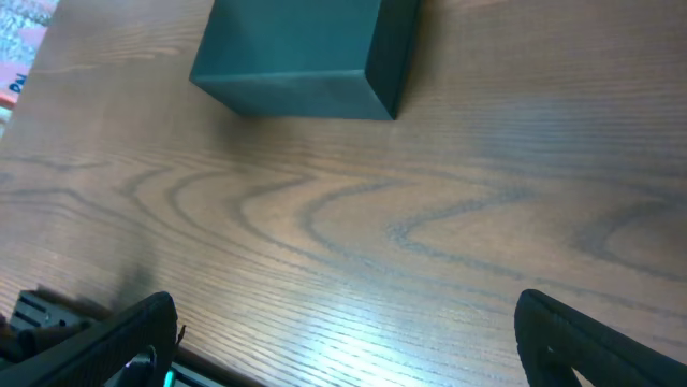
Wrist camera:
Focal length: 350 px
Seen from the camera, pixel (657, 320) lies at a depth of 21.4 cm.
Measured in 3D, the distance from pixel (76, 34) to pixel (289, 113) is 62.1 cm.
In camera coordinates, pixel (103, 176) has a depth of 52.3 cm.
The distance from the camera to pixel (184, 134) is 46.4 cm.
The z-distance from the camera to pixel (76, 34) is 70.0 cm.
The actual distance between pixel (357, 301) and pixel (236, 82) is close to 22.9 cm.
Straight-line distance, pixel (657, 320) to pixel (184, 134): 50.1 cm.
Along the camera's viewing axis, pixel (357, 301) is 30.1 cm out.
